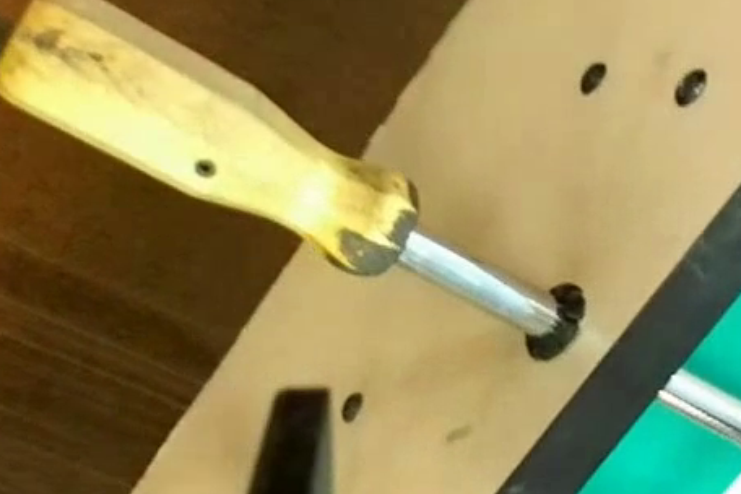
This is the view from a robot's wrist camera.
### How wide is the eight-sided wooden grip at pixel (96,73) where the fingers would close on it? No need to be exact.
approx. 4 cm

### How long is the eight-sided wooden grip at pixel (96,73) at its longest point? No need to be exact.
approx. 12 cm

